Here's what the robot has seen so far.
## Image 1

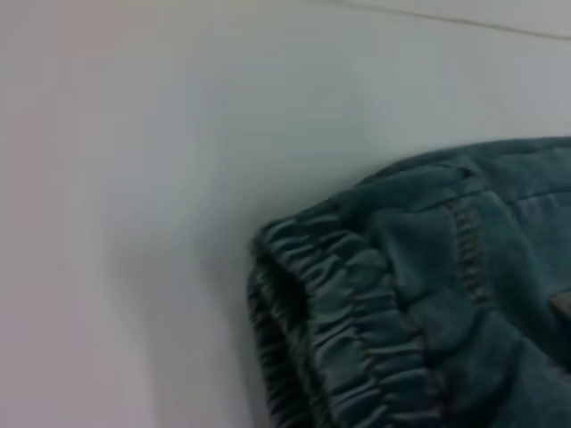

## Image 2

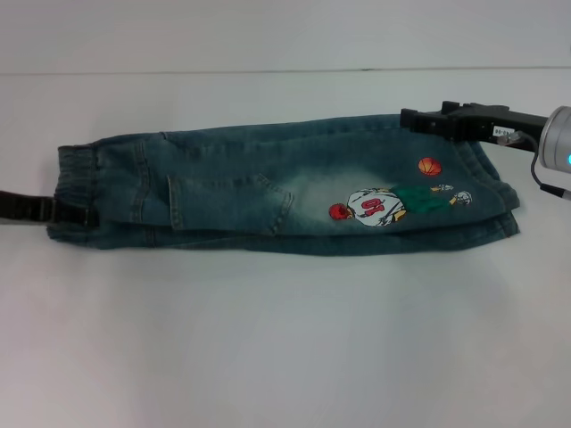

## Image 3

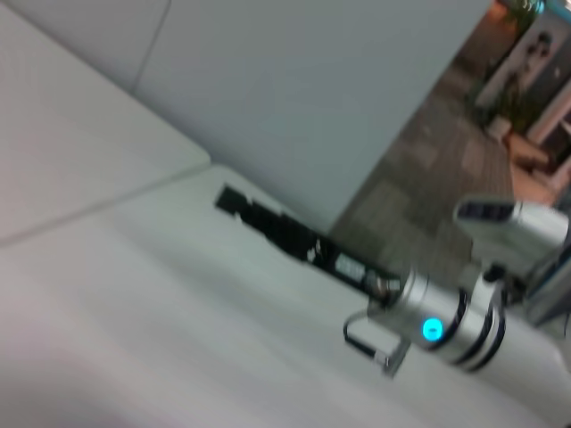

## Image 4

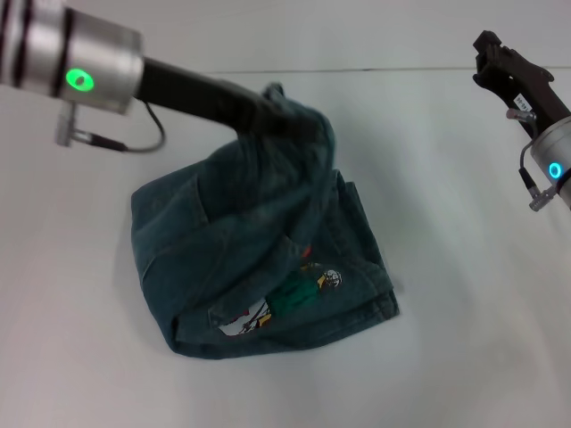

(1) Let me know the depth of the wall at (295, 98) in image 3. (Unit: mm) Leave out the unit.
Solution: 760
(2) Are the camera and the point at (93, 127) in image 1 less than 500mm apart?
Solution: Yes
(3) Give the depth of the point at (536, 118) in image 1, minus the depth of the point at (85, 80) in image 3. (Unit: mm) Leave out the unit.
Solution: -409
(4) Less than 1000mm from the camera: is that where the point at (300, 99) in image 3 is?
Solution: Yes
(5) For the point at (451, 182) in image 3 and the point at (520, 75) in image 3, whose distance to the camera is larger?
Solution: point at (520, 75) in image 3
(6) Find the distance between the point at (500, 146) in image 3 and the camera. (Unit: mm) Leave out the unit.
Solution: 5022
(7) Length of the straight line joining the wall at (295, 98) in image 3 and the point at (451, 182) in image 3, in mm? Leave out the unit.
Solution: 3120
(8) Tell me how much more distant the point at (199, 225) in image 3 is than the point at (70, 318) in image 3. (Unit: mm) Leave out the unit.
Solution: 195
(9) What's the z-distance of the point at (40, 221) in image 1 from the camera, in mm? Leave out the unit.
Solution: 204
